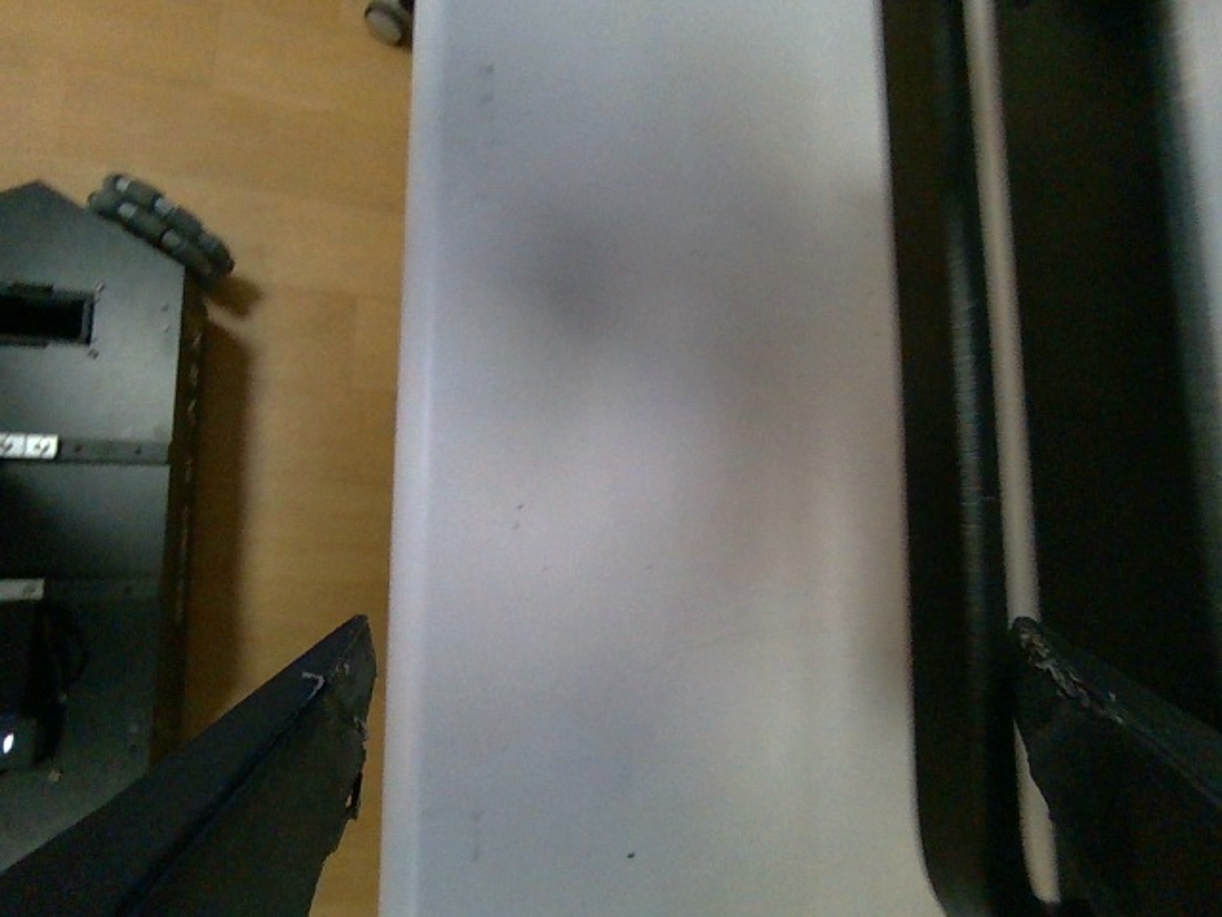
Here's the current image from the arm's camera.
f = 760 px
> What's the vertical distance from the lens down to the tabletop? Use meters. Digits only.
0.239
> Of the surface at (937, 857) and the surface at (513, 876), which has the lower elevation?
surface at (513, 876)
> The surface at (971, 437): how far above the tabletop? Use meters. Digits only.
0.163
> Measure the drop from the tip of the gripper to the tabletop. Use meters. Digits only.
0.143
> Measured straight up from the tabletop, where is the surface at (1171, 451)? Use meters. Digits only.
0.170
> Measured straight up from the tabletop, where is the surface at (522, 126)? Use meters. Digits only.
0.000
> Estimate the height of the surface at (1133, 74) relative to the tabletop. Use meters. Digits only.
0.170
